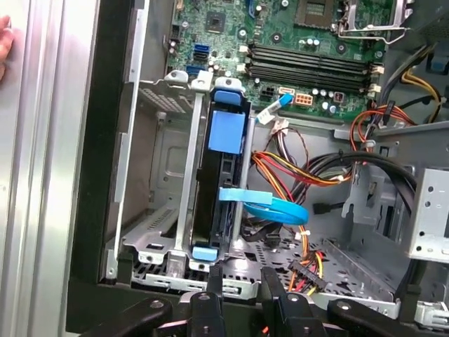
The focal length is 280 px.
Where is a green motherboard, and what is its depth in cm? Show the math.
Position in the image: (271, 31)
Opposite edges: (169, 48), (381, 62)
Size in pixels = sqrt((381 - 169)**2 + (62 - 48)**2) = 212 px
Actual size ~ 23.6 cm
Depth = focal length * actual size / size in pixels = 280 * 23.6 / 212 = 31.2 cm
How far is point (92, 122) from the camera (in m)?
0.166
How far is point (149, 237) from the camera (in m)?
0.215
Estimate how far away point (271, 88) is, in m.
0.308
